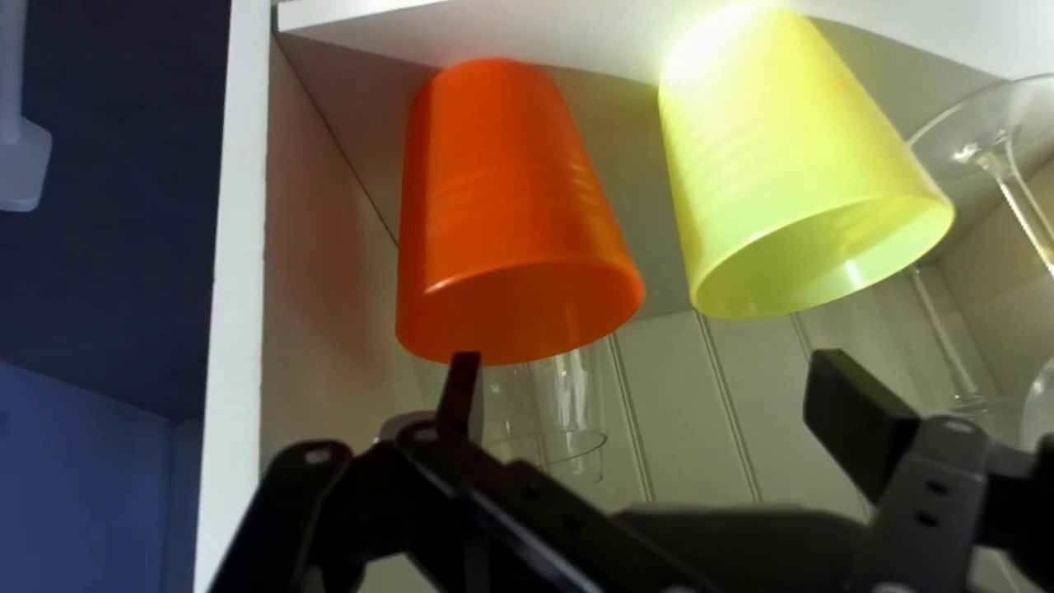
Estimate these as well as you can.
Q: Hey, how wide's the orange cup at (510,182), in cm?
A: 6.4 cm
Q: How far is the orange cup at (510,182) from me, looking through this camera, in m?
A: 0.167 m
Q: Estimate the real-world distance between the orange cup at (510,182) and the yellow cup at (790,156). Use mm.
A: 78 mm
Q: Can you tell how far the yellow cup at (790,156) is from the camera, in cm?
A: 16.8 cm
